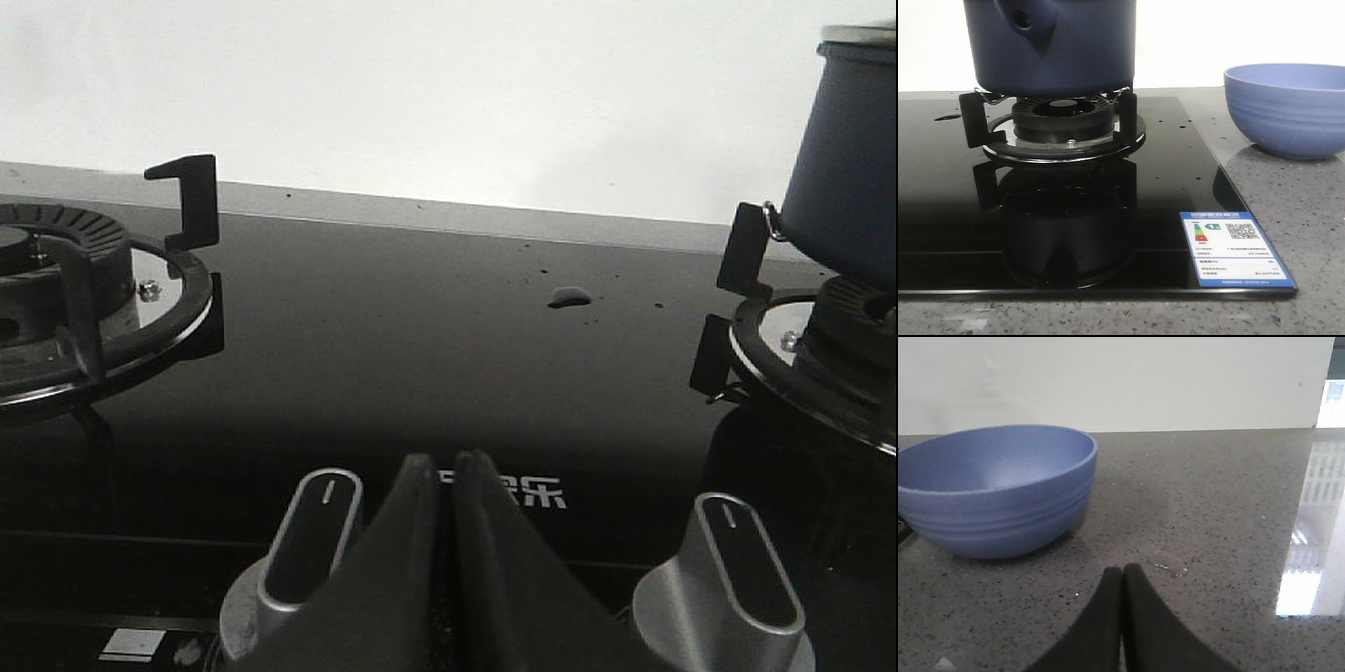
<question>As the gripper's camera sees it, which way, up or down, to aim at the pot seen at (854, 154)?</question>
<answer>The answer is up.</answer>
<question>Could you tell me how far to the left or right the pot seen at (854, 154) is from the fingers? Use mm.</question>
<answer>About 161mm to the right, I think.</answer>
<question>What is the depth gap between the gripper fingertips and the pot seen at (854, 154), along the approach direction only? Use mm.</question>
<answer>About 176mm along the axis.</answer>
